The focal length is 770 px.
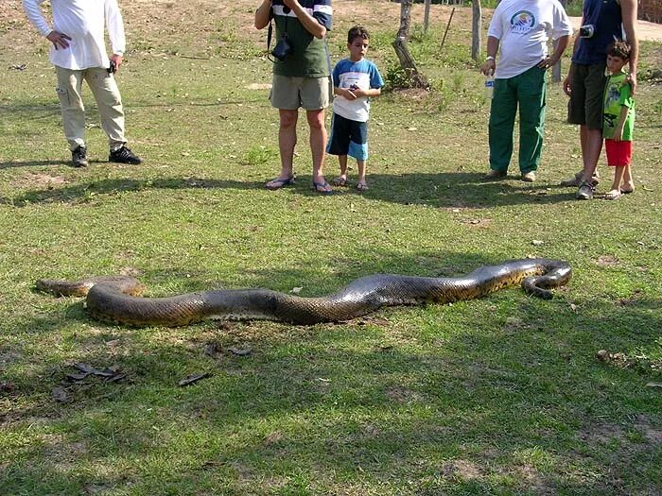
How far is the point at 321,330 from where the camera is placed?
489cm

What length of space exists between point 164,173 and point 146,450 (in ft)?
18.4

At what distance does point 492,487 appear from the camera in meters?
3.30

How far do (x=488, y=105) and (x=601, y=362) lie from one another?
1001cm

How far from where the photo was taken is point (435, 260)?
6332mm

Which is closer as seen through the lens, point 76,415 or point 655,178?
point 76,415

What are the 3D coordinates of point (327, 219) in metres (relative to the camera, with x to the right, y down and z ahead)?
(-0.03, -0.27, 7.27)

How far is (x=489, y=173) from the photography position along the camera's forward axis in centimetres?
919

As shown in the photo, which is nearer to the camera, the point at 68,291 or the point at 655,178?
the point at 68,291

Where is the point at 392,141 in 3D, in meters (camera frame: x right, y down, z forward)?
(0.90, -1.55, 11.14)

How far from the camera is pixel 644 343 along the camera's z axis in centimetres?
489

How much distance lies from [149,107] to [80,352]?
907 centimetres

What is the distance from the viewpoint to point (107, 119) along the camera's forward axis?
8961 millimetres

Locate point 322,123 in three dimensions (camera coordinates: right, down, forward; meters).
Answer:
(-0.09, -1.29, 7.95)

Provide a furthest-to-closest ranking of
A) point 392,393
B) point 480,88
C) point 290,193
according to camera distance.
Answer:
1. point 480,88
2. point 290,193
3. point 392,393

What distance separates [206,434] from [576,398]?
6.46ft

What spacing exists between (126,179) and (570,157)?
227 inches

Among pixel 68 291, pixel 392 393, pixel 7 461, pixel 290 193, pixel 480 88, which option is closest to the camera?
pixel 7 461

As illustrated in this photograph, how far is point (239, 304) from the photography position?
4.99 metres

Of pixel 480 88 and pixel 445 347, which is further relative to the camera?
pixel 480 88

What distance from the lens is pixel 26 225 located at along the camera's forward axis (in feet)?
22.4

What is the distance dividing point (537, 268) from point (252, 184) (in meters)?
3.58

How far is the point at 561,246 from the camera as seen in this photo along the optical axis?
22.3 ft
